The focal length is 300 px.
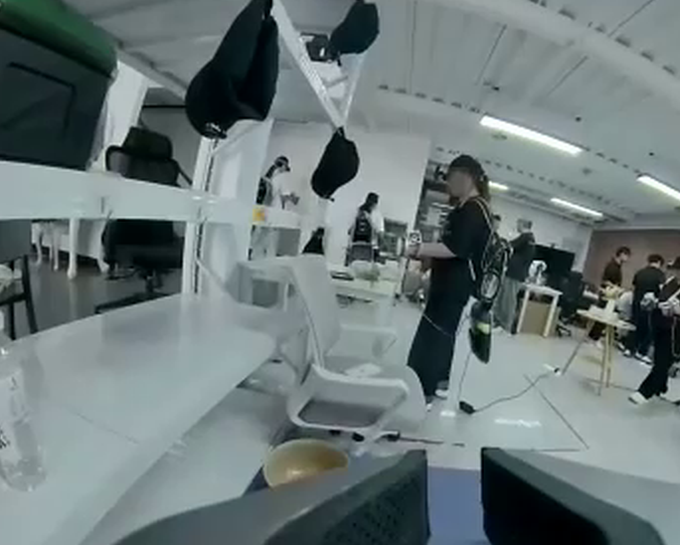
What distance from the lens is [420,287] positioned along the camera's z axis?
16.337 feet

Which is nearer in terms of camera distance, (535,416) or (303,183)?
(535,416)

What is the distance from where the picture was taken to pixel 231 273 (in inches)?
62.01

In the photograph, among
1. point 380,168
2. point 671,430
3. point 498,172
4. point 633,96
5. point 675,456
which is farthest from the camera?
point 380,168

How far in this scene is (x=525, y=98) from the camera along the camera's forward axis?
8.664 ft

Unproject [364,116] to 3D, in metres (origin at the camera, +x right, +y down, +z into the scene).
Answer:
(0.273, -2.447, 4.536)

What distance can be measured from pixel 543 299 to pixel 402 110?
346.5 cm

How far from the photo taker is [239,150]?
1440 mm

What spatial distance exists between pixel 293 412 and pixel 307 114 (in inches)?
42.93

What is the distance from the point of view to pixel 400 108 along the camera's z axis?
3818mm

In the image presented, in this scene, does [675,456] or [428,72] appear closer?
[675,456]

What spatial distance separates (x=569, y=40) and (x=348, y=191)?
387.7cm

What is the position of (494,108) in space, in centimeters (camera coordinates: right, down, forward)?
(176.4, -212.8, 316.9)

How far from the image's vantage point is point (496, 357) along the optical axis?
2749 mm

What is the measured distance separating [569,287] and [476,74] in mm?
3306

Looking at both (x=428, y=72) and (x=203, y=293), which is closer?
(x=203, y=293)

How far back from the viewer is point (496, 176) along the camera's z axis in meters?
4.248

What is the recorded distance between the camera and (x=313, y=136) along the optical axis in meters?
4.950

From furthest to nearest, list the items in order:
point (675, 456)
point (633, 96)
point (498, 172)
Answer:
point (498, 172) → point (633, 96) → point (675, 456)

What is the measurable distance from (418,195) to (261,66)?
4595 mm

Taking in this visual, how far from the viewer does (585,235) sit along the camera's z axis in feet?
12.508

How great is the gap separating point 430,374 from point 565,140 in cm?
293.5

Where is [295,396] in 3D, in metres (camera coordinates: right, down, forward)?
(-0.165, 0.409, 0.993)
